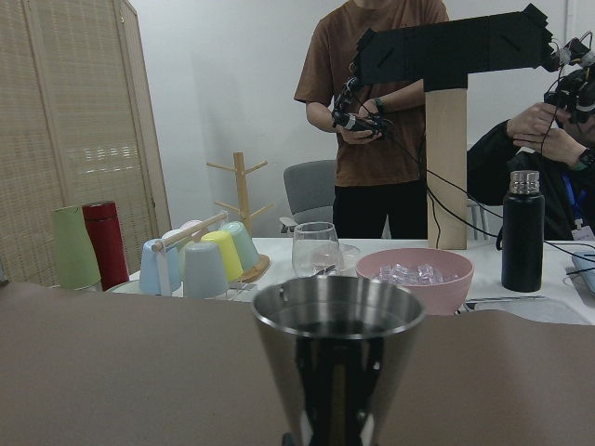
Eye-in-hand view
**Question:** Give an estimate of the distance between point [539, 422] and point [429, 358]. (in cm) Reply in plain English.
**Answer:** I'd say 12.0 centimetres.

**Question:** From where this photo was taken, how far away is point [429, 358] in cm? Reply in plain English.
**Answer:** Close to 44.8 centimetres.

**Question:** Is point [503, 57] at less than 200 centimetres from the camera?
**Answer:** yep

